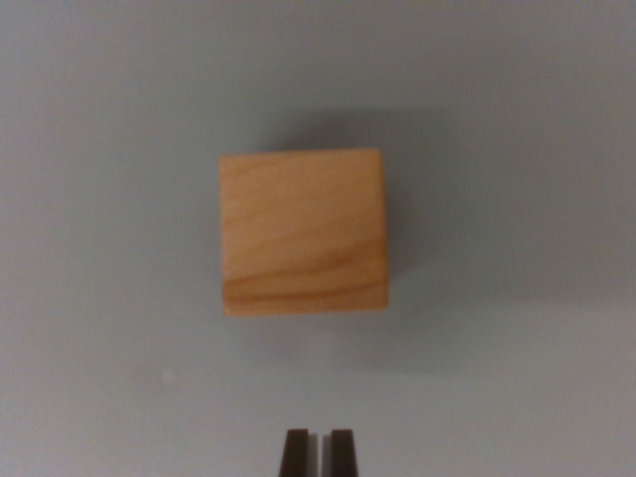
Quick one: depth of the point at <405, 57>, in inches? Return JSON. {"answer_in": 8.0}
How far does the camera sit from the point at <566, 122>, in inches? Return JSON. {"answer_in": 8.1}
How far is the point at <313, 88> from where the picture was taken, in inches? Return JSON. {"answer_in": 8.0}
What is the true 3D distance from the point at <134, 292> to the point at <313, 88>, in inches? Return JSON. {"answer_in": 3.6}
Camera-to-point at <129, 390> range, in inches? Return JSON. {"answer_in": 8.0}
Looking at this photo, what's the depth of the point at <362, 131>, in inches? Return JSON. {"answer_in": 8.0}
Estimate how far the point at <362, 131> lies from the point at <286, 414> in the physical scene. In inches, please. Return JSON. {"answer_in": 3.9}
